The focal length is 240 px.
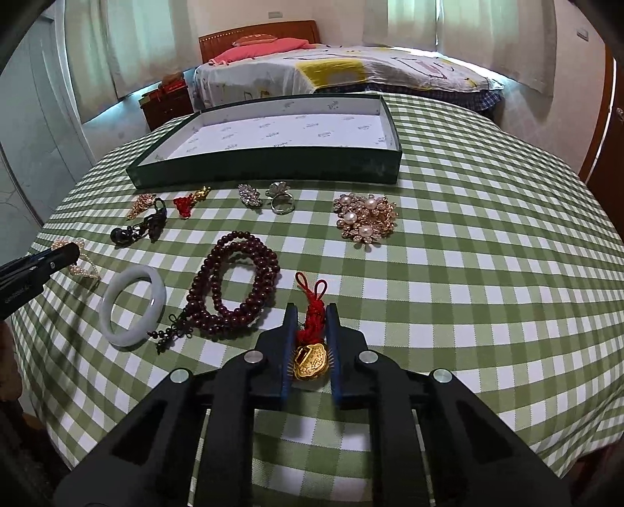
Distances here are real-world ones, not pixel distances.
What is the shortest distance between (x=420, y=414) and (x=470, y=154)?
32.0 centimetres

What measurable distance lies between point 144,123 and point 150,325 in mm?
2664

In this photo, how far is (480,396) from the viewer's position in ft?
0.292

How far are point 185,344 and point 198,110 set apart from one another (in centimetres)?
259.2

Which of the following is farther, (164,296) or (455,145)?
(455,145)

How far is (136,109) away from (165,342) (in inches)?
105.28

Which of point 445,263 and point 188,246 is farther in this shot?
point 188,246

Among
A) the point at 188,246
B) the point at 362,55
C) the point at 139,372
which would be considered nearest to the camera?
the point at 139,372

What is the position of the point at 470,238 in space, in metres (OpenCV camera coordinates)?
(0.125, -0.011, 0.161)

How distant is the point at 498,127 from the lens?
1.290ft

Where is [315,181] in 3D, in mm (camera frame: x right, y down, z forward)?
(3, -66, 219)

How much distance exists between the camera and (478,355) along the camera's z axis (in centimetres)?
10.5

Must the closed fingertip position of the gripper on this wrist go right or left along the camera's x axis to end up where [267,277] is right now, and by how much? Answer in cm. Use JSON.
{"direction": "left", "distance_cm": 2.7}

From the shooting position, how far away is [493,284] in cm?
13.2

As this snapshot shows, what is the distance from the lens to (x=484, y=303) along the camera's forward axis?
12.5 centimetres

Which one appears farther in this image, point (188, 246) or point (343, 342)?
point (188, 246)

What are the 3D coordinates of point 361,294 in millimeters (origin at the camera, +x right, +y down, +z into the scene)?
(30, 26, 141)

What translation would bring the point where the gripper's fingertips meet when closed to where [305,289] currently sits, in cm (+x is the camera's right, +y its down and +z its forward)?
(-0.5, -1.4, 1.4)

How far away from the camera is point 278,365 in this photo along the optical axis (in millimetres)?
76

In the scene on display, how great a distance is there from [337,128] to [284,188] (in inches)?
6.41

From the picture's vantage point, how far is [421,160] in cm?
23.9

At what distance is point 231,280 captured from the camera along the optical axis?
15.5 centimetres

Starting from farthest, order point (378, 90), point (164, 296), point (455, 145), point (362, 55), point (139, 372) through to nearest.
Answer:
point (362, 55) → point (378, 90) → point (455, 145) → point (164, 296) → point (139, 372)

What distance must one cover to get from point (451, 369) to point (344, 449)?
0.230 feet

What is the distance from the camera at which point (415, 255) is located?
0.511 feet

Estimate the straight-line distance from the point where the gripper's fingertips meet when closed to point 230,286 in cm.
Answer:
6.1

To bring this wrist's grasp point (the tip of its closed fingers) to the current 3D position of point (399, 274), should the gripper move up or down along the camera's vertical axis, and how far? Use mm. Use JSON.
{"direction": "up", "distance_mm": 22}
